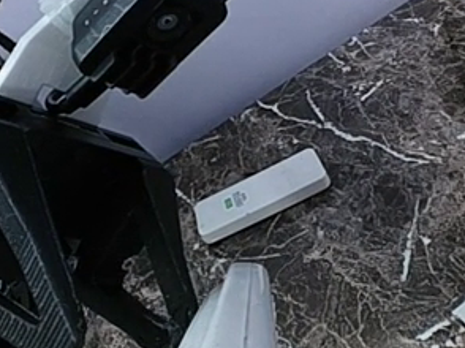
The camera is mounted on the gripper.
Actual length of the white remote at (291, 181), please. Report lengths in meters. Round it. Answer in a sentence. End to end, the white remote at (291, 181) spans about 0.14m.
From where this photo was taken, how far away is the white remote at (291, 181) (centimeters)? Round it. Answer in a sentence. In camera coordinates, the white remote at (291, 181) has a depth of 52cm.
